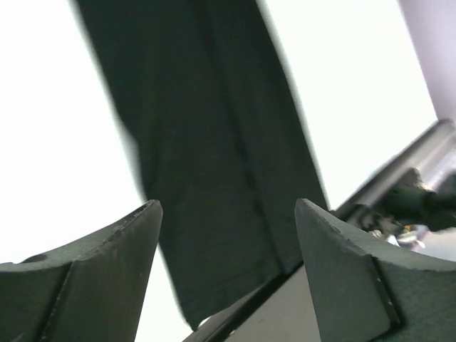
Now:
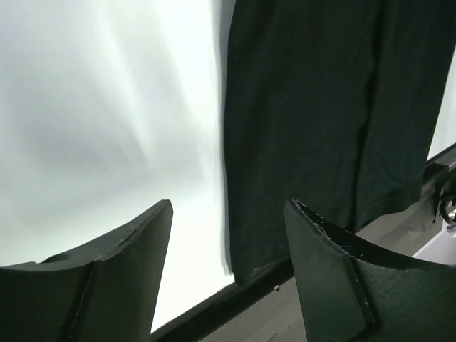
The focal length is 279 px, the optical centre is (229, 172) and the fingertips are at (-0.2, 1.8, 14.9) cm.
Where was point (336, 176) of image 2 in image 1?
[249, 238]
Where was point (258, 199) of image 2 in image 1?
[190, 266]
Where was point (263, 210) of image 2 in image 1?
[197, 273]
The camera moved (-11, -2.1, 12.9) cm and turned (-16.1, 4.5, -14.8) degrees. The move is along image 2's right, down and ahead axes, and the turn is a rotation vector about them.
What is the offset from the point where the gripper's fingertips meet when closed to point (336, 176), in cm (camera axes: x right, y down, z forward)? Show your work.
In image 1: (249, 238)
Lens distortion: small
With the camera's turn undone = (249, 238) rotated by (16.1, -4.5, 14.8) degrees = (220, 159)
Disparity in x = 220 - 336 = -116 px
Pixels from centre = 220 - 229 = -9 px
Depth = (focal length × move right - pixels from centre × move ahead) / disparity = (279 × (-11) - (-9) × 12.9) / (-116) = (-3069 - (-116.1)) / (-116) = -2952.9 / (-116) = 25.5 cm
Right of the camera ≈ 9.9 cm
Down from the camera ≈ 0.3 cm
Offset = (right, down, depth) - fingertips = (9.9, 0.3, 25.5) - (-0.2, 1.8, 14.9) = (10.1, -1.5, 10.6) cm
Would closing now pinch that exact spot? no
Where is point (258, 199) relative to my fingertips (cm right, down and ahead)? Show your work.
In image 1: (190, 266)
Lens distortion: small
With the camera's turn undone = (190, 266) rotated by (16.1, -4.5, 14.8) degrees = (158, 171)
Disparity in x = 158 - 258 = -100 px
Pixels from centre = 158 - 229 = -71 px
Depth = (focal length × move right - pixels from centre × move ahead) / disparity = (279 × (-11) - (-71) × 12.9) / (-100) = (-3069 - (-915.9)) / (-100) = -2153.1 / (-100) = 21.5 cm
Right of the camera = (x - centre x) × depth / focal length = (258 - 229) × 21.5 / 279 = 2.2 cm
Down from the camera = (y - centre y) × depth / focal length = (199 - 172) × 21.5 / 279 = 2.1 cm
Offset = (right, down, depth) - fingertips = (2.2, 2.1, 21.5) - (-0.2, 1.8, 14.9) = (2.4, 0.3, 6.6) cm
Would closing now pinch that exact spot? no
